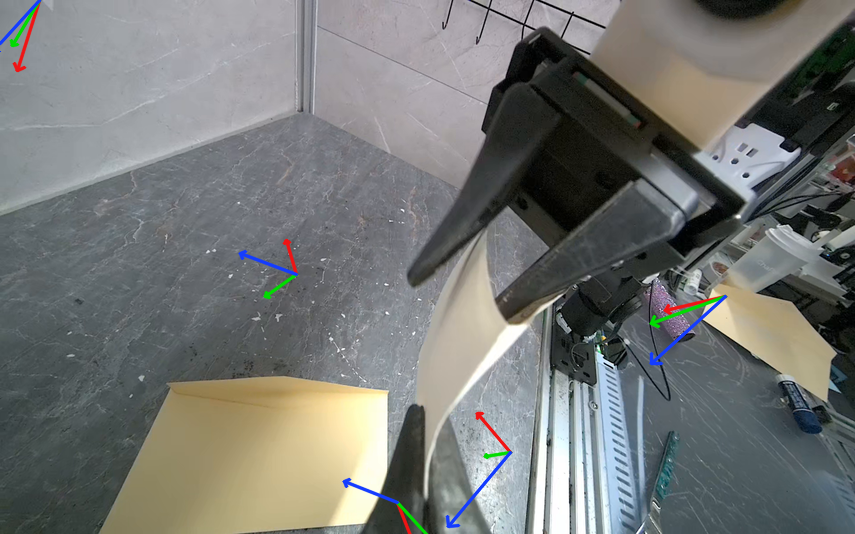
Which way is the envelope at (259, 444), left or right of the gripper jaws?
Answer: left
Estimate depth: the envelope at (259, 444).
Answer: 0.289 m
